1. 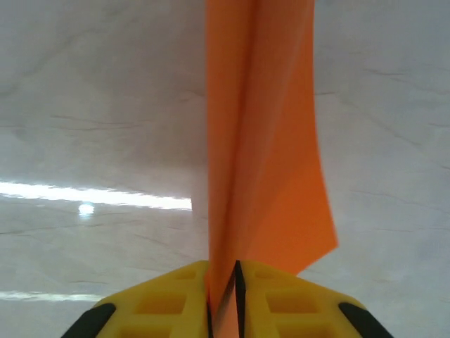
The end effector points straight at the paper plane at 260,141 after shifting 17 mm right and 27 mm up.
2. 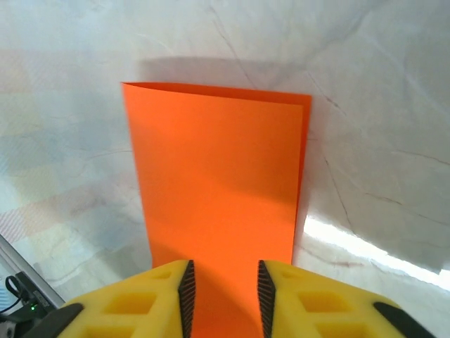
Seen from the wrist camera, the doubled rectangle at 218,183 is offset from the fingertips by 3 mm left.
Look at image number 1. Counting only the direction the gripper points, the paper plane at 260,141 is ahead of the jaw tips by 56 mm.
